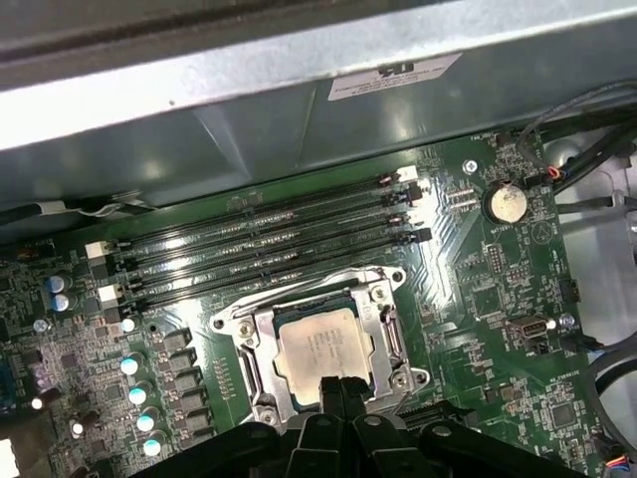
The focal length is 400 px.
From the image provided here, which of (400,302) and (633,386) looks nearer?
(400,302)

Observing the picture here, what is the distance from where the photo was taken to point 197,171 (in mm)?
160

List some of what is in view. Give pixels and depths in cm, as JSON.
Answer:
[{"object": "cpu cover", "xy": [386, 320], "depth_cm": 20.0}, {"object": "green motherboard", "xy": [477, 300], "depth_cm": 21.1}]

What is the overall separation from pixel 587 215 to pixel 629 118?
2.32 inches

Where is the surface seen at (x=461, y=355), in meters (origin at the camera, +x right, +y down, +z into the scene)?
(0.078, 0.060, 0.211)

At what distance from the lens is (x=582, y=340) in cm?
20.6

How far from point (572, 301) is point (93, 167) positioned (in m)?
0.234

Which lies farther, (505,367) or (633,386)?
(633,386)

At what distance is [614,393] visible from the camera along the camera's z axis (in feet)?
0.769

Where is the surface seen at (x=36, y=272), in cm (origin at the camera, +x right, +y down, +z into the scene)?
(-13.6, 1.4, 18.9)

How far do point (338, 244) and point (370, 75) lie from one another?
0.119 m

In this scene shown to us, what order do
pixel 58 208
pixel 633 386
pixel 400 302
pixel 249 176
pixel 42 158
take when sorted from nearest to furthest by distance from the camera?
pixel 42 158
pixel 58 208
pixel 249 176
pixel 400 302
pixel 633 386

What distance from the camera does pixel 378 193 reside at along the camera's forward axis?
0.201 m

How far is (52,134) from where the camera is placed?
0.049m

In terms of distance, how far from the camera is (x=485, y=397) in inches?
8.38

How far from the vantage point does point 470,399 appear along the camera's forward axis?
21.2 cm

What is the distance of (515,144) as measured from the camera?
211 millimetres

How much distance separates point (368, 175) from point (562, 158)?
0.393 feet
